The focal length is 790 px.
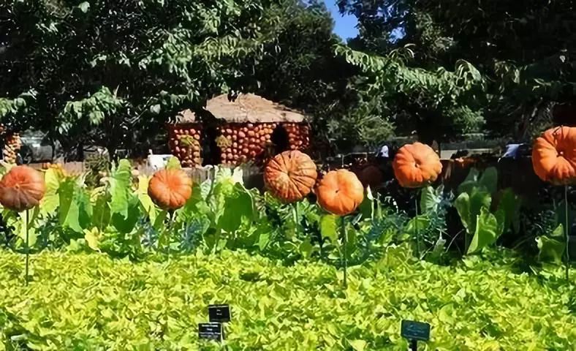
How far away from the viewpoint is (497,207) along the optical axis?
491 centimetres

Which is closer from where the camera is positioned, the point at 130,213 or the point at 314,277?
the point at 314,277

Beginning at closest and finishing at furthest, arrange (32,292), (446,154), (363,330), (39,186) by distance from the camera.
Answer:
(363,330) → (32,292) → (39,186) → (446,154)

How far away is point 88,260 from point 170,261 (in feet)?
1.57

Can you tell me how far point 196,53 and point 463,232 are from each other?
6062mm

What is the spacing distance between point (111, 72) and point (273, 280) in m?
7.61

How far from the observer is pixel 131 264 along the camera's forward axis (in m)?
4.57

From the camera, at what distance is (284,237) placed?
16.9ft

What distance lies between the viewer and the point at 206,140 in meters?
17.5

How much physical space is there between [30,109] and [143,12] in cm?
206

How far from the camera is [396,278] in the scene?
3822mm

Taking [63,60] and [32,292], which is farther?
[63,60]

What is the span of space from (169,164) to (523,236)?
8.70 feet

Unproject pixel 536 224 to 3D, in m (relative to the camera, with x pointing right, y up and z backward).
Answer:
(1.56, -0.31, -4.93)

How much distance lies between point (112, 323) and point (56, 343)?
22cm

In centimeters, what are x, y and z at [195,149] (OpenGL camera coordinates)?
(-191, 54, -1631)

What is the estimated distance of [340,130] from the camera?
27922mm

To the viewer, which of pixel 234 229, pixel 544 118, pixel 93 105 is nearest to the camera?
pixel 234 229

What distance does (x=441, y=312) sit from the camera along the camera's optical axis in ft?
9.52

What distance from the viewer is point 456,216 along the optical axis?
5.13 metres

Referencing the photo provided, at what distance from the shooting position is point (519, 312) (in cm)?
297

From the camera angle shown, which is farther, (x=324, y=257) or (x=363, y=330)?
(x=324, y=257)

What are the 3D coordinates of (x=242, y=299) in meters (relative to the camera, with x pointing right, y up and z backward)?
(-0.19, -0.52, -3.29)
